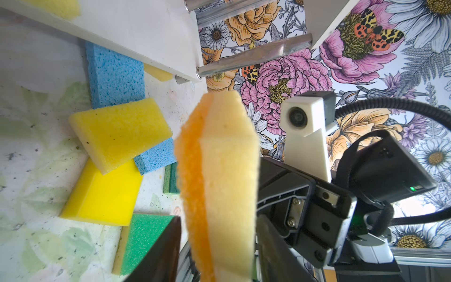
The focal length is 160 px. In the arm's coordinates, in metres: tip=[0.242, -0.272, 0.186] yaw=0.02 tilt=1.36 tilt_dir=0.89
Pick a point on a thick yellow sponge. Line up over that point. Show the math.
Thick yellow sponge: pixel (118, 131)
Where the gripper would land: (34, 217)
Offset right in the picture ≈ 0.033 m
Offset up in the picture ≈ 0.090 m
Picture right, in the arm's axes = (cos(yaw), sin(yaw)) = (cos(0.02), sin(0.02)) = (1.000, 0.020)
Picture up, in the arm's axes = (-sin(yaw), cos(yaw)) = (-0.020, 1.000)
Move = offset right * picture right + offset up * picture up = 0.033 * (1.000, 0.020) + 0.090 * (-0.020, 1.000) = (0.031, 0.091) m
Target = tip + move = (0.242, -0.272) + (0.031, 0.091) = (0.273, -0.181) m
Distance to move = sqrt(0.031^2 + 0.091^2) = 0.096 m
Already lined up (within 0.02 m)? 0.096 >= 0.02, so no
